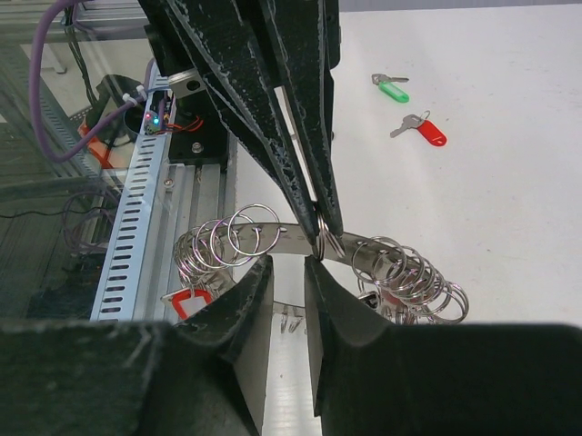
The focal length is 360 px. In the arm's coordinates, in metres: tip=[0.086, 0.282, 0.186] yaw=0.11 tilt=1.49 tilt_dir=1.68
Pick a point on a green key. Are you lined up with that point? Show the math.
Green key: at (393, 89)
Spot straight below the gripper: (292, 362)
Error right in the picture ~ 0.139 m
Error up in the picture ~ 0.357 m
Picture right, in the arm's axes = (cos(yaw), sin(yaw)) = (cos(0.11), sin(0.11)) = (0.994, 0.110)
Picture up, in the arm's axes = (-sin(yaw), cos(yaw)) = (-0.110, 0.994)
Move = error right * picture right + error up * picture up = 0.139 * (0.994, 0.110) + 0.357 * (-0.110, 0.994) = (0.099, 0.370) m
Target = tip + move = (0.086, 0.282) + (0.099, 0.370) = (0.185, 0.652) m
Length of the move = sqrt(0.099**2 + 0.370**2) = 0.383 m
Lined up (within 0.02 m)? 0.383 >= 0.02, so no
